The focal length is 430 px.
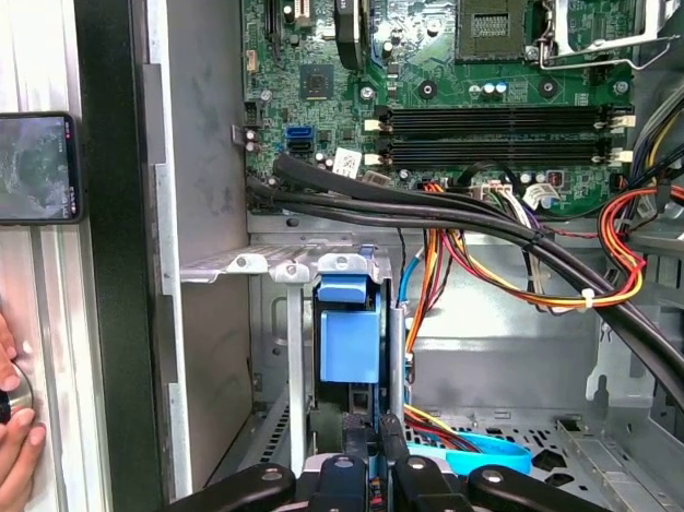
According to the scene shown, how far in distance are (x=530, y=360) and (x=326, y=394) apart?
204 mm

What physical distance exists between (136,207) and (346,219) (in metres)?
0.11

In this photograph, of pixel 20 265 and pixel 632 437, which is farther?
pixel 20 265

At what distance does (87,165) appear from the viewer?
140 mm

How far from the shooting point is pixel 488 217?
0.22 metres

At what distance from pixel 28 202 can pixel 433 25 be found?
1.020ft

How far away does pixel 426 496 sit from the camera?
92 millimetres

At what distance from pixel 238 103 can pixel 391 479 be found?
9.68 inches

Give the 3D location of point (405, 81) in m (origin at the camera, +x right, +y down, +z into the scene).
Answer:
(0.041, -0.112, 0.278)

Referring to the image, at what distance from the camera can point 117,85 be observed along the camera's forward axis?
137 mm

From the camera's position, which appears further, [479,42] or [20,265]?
[20,265]

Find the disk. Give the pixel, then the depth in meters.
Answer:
(350, 338), 0.156 meters

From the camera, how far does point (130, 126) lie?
13.8 cm

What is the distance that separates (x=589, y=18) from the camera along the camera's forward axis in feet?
0.87

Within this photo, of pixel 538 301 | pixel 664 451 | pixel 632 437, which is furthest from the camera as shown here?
pixel 632 437

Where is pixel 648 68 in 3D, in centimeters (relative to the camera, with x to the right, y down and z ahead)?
(19.4, -11.9, 27.1)

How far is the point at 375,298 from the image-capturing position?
0.16 m

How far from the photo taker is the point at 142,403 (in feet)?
0.48

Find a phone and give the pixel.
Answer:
[32,167]
